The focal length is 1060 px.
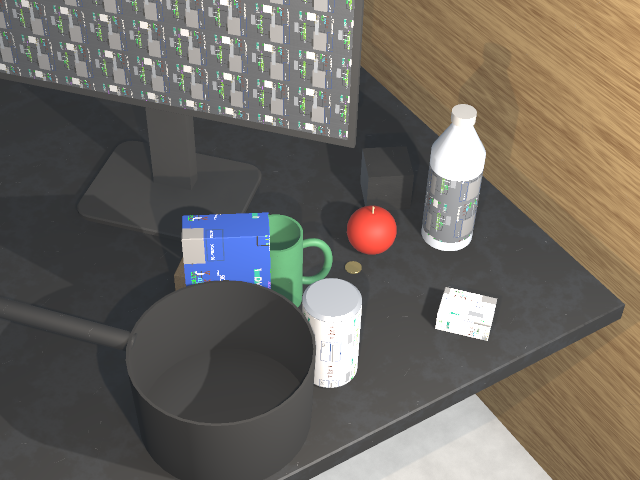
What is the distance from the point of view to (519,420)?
79.94 inches

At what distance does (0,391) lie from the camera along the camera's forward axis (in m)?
1.22

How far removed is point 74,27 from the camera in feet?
4.30

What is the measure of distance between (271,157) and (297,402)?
525 millimetres

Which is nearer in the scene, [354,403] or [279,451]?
[279,451]

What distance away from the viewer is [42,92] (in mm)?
1630

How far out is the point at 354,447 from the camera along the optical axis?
1.19m

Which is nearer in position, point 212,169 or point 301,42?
point 301,42

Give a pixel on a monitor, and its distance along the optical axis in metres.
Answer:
(185, 78), 1.316 metres

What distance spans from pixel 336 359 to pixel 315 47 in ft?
1.18

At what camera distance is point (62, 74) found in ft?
4.49

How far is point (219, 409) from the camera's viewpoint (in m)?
1.20

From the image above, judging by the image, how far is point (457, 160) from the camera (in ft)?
4.26

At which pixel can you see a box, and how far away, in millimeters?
(466, 313), 1281 millimeters

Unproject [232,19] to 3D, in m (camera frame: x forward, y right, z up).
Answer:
(1.237, -0.102, 0.257)

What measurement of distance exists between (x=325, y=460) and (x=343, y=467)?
0.87 meters

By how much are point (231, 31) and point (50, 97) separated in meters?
0.48

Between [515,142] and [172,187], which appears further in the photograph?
[515,142]

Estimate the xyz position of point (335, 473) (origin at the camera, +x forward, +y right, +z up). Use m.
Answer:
(2.002, 0.029, -0.440)
